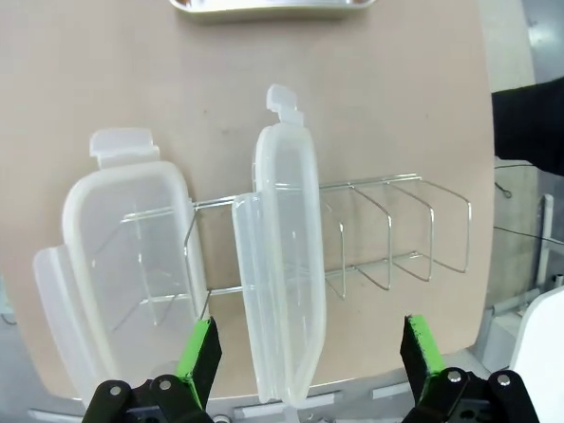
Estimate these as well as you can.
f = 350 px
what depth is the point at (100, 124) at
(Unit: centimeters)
Around 29.1 cm

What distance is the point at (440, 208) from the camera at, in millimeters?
Around 315 mm

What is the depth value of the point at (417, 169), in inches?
Around 12.1 in

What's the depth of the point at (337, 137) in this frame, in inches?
Around 11.8 in

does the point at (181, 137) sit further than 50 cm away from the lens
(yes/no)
No

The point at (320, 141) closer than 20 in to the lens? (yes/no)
Yes

